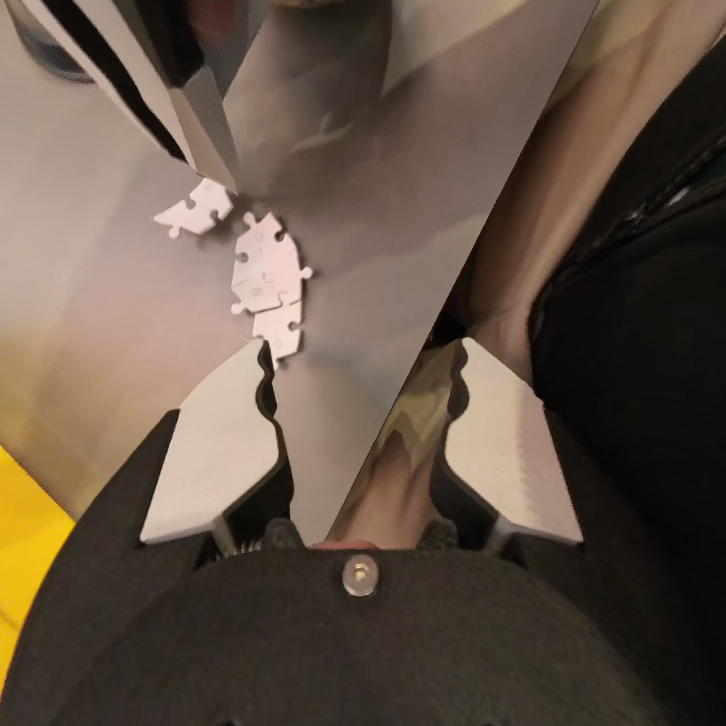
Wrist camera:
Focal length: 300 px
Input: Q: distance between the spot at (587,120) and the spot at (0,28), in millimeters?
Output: 326 millimetres
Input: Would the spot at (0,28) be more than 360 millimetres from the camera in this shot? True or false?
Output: false
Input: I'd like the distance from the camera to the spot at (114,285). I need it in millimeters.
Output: 175 millimetres
